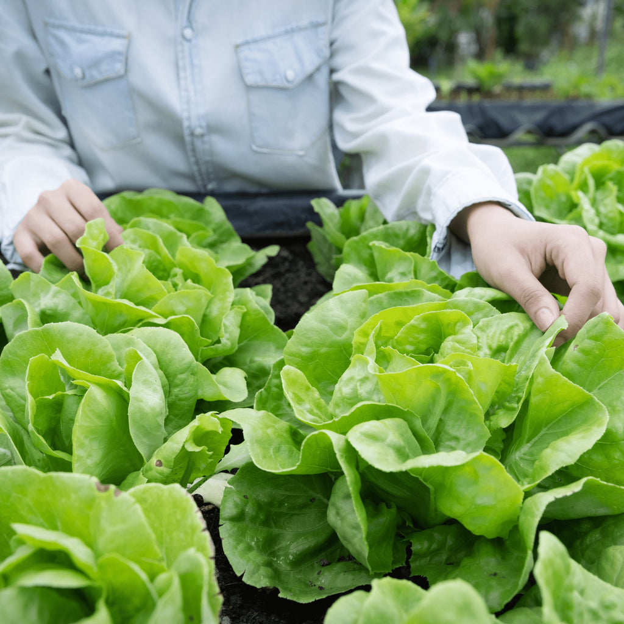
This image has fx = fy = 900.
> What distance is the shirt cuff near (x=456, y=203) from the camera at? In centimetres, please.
Estimated at 85.0cm.
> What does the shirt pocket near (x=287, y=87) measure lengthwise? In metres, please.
Probably 0.140m.
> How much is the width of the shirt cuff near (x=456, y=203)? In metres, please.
I'd put it at 0.098m.
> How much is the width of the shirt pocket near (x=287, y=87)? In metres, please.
I'd estimate 0.094m.
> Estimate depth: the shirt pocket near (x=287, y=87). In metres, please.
Looks like 0.998m.
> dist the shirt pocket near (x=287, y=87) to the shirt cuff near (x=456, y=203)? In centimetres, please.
Approximately 26.5cm.
